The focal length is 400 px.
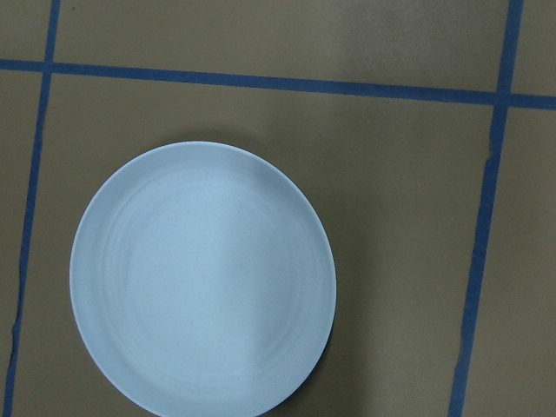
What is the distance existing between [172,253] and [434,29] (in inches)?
11.07

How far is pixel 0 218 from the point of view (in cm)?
39.1

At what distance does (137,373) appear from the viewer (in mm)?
347

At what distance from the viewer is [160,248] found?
35.1 centimetres

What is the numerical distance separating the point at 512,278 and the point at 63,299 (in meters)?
0.387

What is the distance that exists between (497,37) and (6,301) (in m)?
0.492

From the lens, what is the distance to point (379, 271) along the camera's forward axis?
1.054 ft

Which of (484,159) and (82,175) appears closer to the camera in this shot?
(484,159)

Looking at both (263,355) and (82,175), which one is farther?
(82,175)

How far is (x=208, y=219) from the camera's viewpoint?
34.4cm

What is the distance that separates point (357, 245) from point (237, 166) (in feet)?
0.381

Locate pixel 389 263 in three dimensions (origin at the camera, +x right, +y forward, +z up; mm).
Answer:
(88, 320, -45)

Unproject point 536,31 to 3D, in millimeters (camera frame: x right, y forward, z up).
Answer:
(191, 297, 131)

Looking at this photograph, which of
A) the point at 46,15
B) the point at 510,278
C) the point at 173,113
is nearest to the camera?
the point at 510,278

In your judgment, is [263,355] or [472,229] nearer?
[472,229]

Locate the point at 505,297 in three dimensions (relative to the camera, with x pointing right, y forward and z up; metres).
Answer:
(0.171, 0.303, -0.068)

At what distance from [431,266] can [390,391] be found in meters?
0.105

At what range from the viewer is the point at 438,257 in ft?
1.023

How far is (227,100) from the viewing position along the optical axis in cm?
34.6

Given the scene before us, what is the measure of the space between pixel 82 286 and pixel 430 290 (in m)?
0.293

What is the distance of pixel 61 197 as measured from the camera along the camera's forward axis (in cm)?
37.8

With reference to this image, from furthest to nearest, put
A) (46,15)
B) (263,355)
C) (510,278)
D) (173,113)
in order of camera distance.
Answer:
1. (46,15)
2. (173,113)
3. (263,355)
4. (510,278)

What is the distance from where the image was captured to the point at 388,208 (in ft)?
1.048
